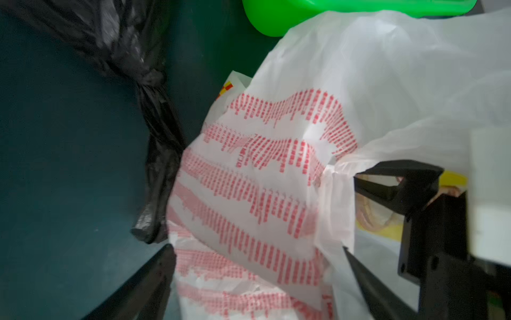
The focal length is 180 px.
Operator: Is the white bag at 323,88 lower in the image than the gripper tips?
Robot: no
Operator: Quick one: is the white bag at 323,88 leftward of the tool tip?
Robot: no
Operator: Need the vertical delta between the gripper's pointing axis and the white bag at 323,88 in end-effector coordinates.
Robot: 7.5 cm up
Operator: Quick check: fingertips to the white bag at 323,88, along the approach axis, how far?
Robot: 3.6 cm
